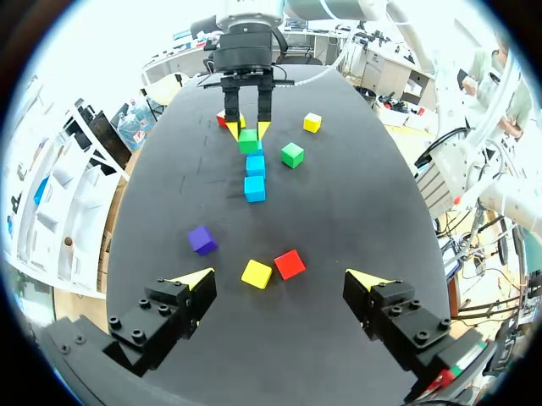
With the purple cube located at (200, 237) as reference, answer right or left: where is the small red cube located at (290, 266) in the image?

right

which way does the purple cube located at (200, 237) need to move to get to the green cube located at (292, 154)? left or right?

right

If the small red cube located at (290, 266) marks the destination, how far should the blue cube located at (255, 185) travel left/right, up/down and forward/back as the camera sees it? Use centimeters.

5.2 centimeters to the right, 10.8 centimeters down and 5.6 centimeters back

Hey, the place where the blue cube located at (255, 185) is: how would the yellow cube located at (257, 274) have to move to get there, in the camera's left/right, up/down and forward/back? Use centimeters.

0.9 centimeters to the left, 11.8 centimeters up and 6.1 centimeters forward

